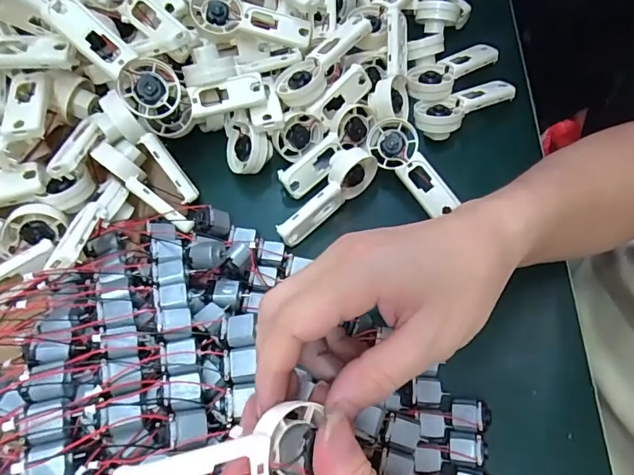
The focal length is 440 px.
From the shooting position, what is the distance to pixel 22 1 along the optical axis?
0.281 meters

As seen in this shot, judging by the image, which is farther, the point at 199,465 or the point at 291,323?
the point at 291,323

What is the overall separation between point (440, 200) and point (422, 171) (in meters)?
0.027

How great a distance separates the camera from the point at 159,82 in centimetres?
31.6

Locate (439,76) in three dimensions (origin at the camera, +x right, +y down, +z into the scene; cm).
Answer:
(10.5, -13.7, 37.2)

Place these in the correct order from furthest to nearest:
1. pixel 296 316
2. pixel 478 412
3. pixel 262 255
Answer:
pixel 262 255, pixel 478 412, pixel 296 316

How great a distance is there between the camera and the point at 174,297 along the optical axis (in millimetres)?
274

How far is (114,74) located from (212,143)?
0.090 metres

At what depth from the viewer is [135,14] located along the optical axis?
1.111 ft

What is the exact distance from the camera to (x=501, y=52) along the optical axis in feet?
1.277

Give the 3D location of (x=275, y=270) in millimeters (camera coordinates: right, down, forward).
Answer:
(-30, 24, 324)

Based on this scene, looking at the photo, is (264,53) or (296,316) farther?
(264,53)

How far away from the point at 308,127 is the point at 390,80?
3.00 inches

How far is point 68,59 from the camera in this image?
0.999 ft

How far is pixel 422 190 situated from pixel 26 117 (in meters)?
0.279

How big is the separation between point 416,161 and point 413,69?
9.6 cm

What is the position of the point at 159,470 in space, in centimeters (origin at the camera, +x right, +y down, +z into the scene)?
(-5.3, 7.9, 15.2)

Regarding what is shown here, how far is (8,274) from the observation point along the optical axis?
300 mm

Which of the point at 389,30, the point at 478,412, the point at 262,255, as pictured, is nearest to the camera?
the point at 478,412

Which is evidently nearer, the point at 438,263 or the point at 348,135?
the point at 438,263

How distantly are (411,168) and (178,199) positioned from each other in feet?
0.598

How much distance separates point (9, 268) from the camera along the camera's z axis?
0.301m

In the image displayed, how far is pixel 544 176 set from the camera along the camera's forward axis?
0.909ft
